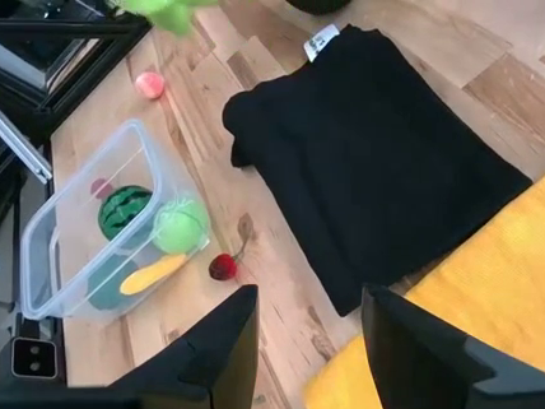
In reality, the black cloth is 13.9 cm wide.
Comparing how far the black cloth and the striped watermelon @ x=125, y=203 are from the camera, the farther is the striped watermelon.
